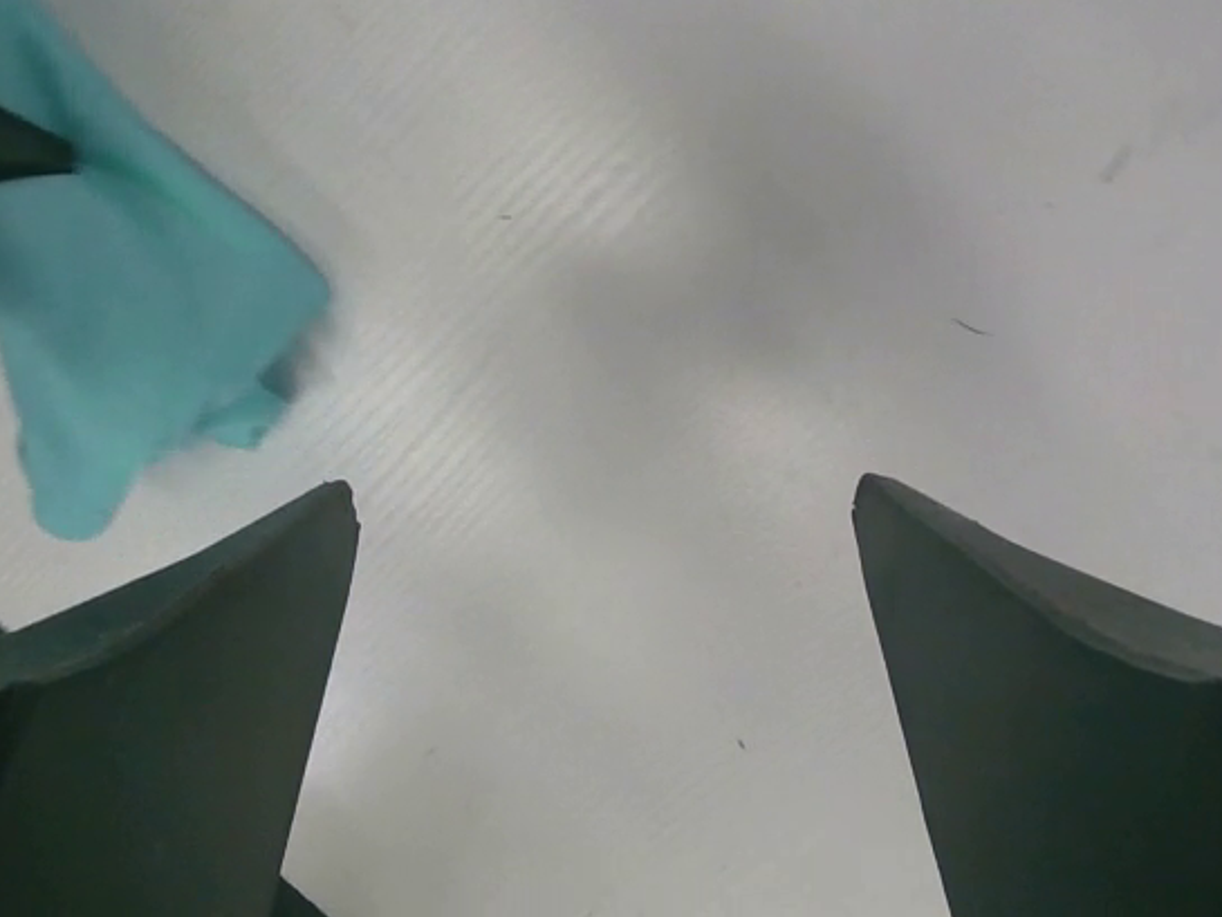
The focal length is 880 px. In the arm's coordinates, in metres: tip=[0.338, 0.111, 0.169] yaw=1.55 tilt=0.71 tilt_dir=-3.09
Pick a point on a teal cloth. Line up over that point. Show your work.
Teal cloth: pixel (140, 297)
Where the gripper would land: (639, 364)
Error right in the image ~ -0.154 m
Error up in the image ~ 0.027 m
Image right, in the arm's axes = (cos(yaw), sin(yaw)) = (cos(1.55), sin(1.55)) = (0.021, 1.000)
Image up, in the arm's axes = (-sin(yaw), cos(yaw)) = (-1.000, 0.021)
Move = error right * image right + error up * image up = -0.154 * (0.021, 1.000) + 0.027 * (-1.000, 0.021) = (-0.030, -0.153) m
Goal = tip + move = (0.338, 0.111) + (-0.030, -0.153) = (0.308, -0.042) m
Distance to move = sqrt((-0.030)**2 + (-0.153)**2) = 0.156 m
Already lined up (within 0.02 m)? 0.156 >= 0.02, so no
